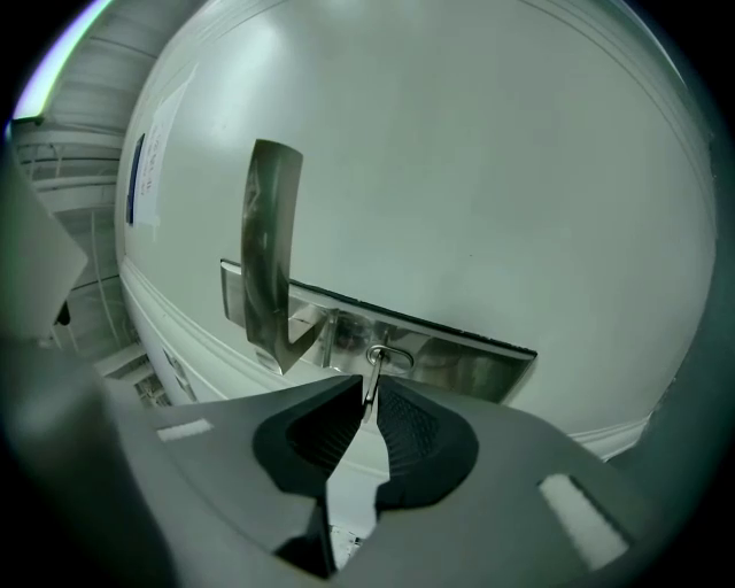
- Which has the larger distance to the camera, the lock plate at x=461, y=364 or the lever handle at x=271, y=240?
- The more distant is the lock plate.
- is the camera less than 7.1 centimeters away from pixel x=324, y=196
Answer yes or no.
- no
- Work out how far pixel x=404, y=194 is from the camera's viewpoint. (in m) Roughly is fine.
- Approximately 0.10 meters.
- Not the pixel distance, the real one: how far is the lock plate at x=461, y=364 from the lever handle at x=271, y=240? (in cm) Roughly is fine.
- It's about 16 centimeters.
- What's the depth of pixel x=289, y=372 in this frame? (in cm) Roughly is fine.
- Pixel x=289, y=372 sits about 17 centimeters away.
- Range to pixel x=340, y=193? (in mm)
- Around 108 millimeters.
